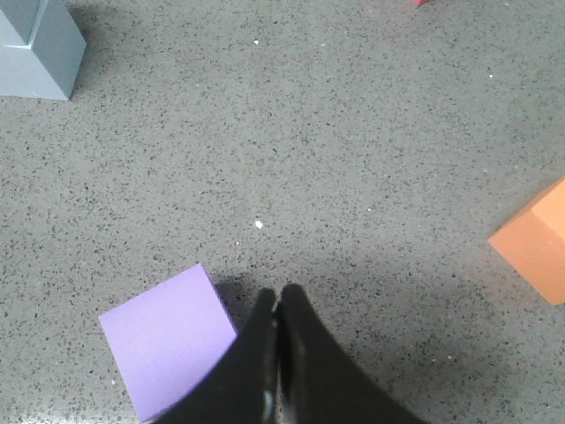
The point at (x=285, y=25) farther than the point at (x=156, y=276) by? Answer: 8.8 centimeters.
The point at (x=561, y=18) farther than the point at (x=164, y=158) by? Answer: 5.9 centimeters.
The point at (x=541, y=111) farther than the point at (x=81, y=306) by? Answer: 6.3 centimeters.
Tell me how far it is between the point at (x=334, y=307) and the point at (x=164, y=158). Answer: 17.1 centimeters.
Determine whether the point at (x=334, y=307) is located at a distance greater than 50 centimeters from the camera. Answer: No.
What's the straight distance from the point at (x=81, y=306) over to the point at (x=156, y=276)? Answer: 5.2 centimeters.
